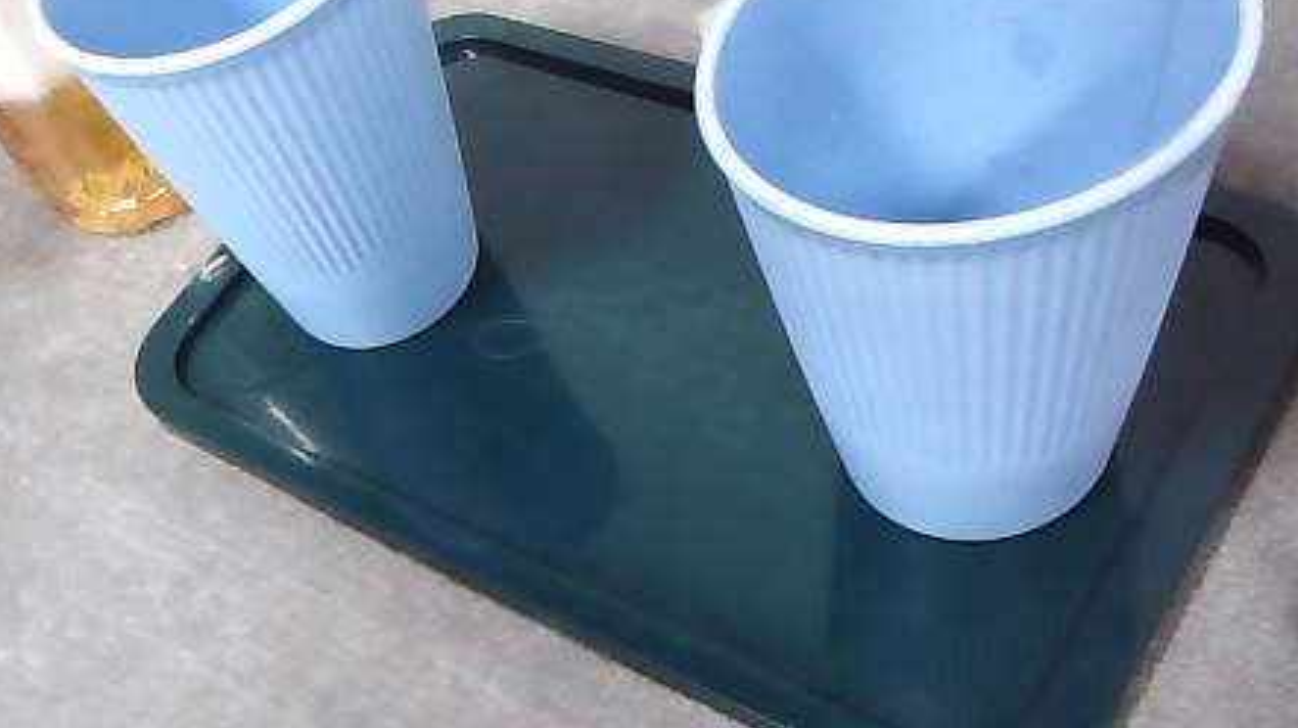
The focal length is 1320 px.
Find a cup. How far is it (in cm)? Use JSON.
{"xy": [967, 89], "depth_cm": 25.6}
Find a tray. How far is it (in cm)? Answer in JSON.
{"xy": [597, 441], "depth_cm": 32.3}
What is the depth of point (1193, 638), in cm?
26.4
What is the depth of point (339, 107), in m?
0.283
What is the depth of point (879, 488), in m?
0.279
